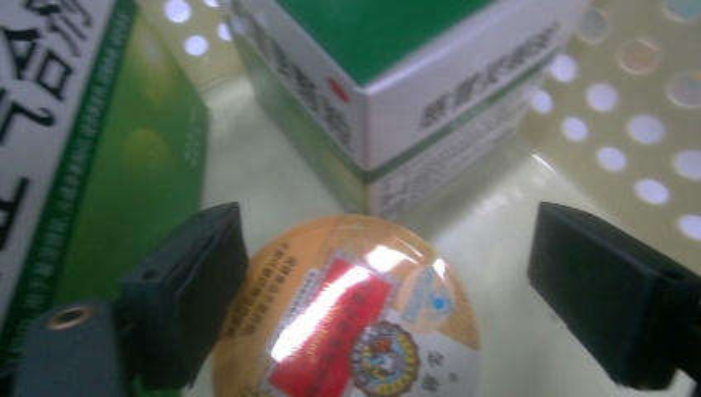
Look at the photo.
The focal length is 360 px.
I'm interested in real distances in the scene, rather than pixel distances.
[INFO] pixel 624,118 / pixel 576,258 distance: 2.3 inches
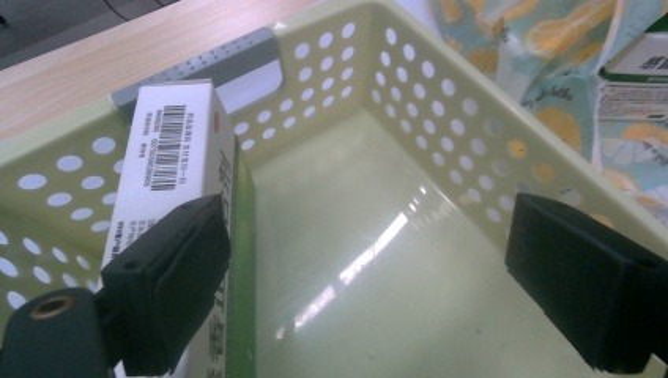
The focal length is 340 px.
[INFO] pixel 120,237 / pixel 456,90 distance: 6.2 inches
